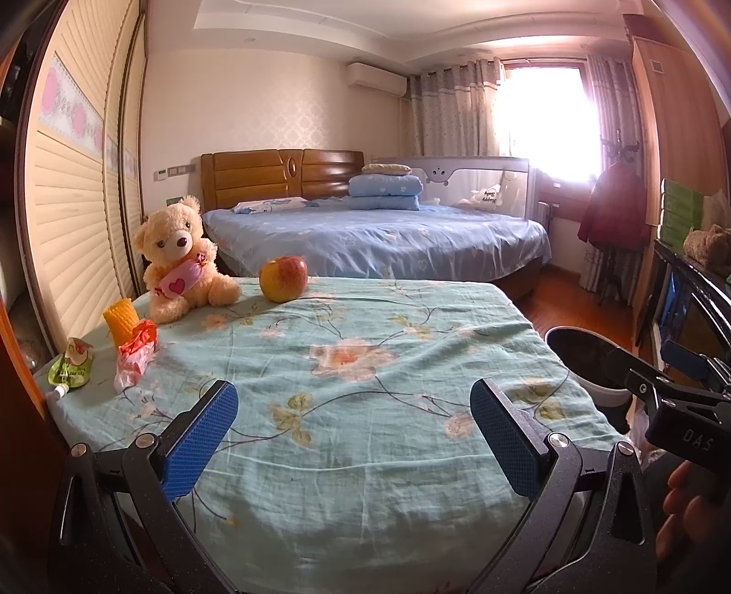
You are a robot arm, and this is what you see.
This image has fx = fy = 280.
- the apple width estimate (metres): 0.091
- which nearer the floral cloth or the teddy bear: floral cloth
- far object the apple vs the blue bed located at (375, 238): blue bed
